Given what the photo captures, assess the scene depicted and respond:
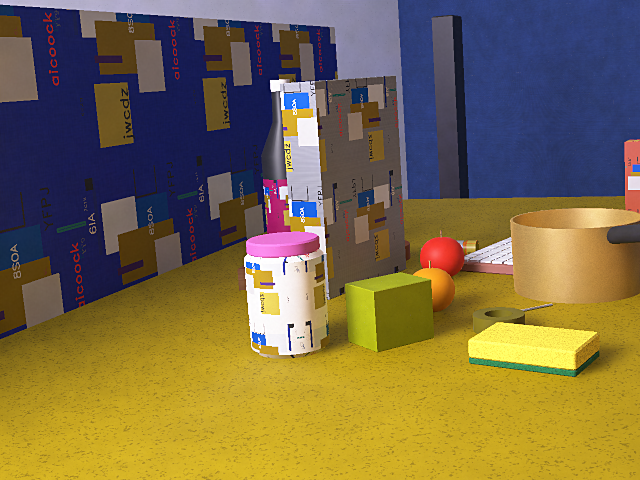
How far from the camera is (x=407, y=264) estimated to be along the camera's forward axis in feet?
4.772

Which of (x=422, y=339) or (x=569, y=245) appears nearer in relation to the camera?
(x=422, y=339)

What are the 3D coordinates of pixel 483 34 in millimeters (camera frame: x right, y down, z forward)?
(799, -1004, 4492)

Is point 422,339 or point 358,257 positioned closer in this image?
point 422,339

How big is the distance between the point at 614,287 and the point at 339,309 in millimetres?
347

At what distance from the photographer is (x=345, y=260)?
4.211ft

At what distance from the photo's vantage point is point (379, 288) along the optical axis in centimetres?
100.2

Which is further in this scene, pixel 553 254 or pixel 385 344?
pixel 553 254

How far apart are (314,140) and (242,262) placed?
402 mm

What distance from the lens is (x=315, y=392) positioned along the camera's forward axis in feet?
2.915

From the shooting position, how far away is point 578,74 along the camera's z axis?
13.486 ft

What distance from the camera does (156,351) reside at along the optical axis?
41.99 inches

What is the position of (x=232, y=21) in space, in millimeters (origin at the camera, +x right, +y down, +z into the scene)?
(-165, -413, 1738)

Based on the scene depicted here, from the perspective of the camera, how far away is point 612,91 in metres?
3.991

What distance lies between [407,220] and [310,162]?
0.687 m

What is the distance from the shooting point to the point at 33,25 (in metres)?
1.226

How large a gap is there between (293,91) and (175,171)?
0.395 meters
